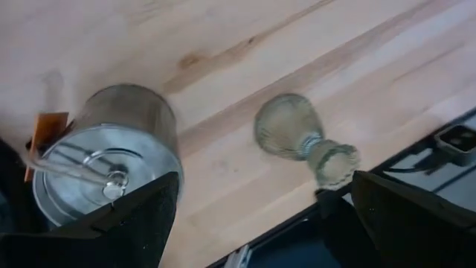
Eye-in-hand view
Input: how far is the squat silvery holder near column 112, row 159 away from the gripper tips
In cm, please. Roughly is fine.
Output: ~8 centimeters
